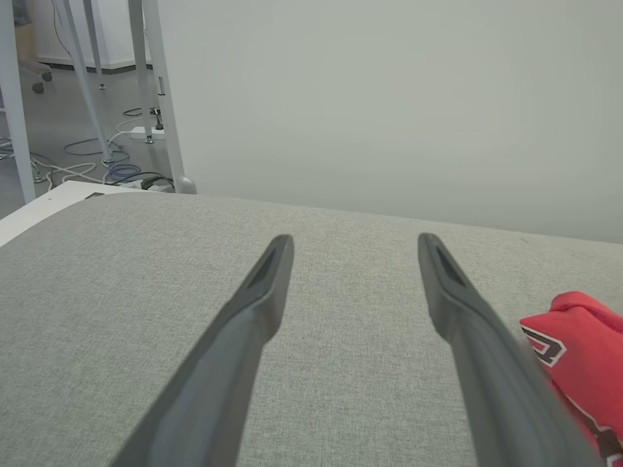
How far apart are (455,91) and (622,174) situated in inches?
14.91

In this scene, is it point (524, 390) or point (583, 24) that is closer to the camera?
point (524, 390)

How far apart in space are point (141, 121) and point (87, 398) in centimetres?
186.6

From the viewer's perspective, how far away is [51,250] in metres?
0.35

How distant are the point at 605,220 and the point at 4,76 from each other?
1.45 m

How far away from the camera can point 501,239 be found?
41.3cm

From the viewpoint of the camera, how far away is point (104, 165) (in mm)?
1307

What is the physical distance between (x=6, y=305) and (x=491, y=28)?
690 mm

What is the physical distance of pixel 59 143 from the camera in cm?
146.2

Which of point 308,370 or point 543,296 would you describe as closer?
point 308,370

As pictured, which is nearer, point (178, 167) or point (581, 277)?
point (581, 277)

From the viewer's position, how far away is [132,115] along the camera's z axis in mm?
1836

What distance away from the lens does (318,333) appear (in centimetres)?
26.5

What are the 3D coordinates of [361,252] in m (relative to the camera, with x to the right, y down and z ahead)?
(0.058, 0.022, 0.357)

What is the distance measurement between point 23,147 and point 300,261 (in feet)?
3.29

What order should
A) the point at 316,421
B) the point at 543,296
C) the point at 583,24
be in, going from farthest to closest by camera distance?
the point at 583,24, the point at 543,296, the point at 316,421

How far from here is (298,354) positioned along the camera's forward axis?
249 mm

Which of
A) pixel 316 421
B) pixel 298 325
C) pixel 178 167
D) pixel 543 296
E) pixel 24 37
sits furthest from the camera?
pixel 24 37

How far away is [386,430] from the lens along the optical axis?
206 millimetres

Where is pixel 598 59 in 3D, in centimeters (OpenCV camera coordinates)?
(46.7, -28.4, 44.7)

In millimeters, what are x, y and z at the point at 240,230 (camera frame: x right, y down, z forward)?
(-83, -4, 384)

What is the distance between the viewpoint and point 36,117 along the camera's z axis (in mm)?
1715

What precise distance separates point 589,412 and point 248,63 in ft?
2.10
